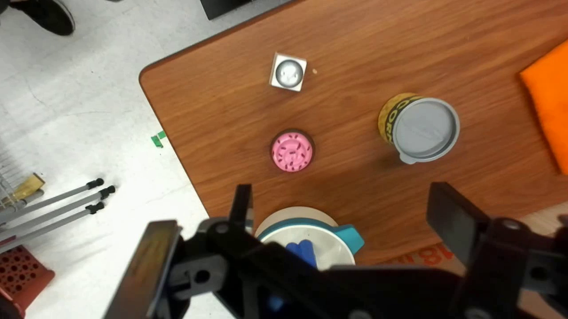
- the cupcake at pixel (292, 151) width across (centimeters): 4.8
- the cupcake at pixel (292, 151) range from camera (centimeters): 33.9
